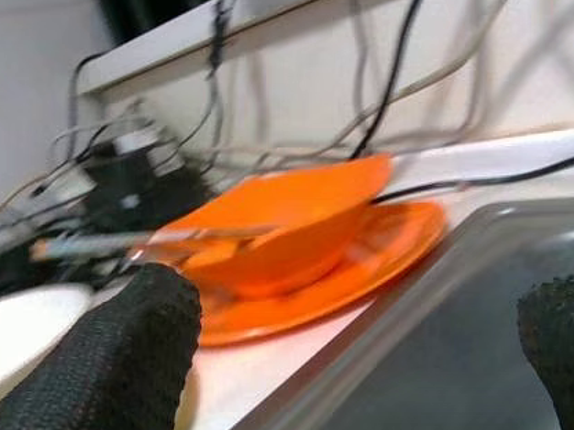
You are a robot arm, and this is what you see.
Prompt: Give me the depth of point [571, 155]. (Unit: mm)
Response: Roughly 415 mm.

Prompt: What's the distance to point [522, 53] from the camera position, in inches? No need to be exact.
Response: Roughly 17 in.

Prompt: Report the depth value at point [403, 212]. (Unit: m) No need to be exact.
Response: About 0.42 m from the camera.

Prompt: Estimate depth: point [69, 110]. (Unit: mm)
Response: Maybe 853 mm.

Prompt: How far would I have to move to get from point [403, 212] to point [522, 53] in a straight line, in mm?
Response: ~157 mm

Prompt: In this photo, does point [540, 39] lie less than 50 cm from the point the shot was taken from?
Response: yes

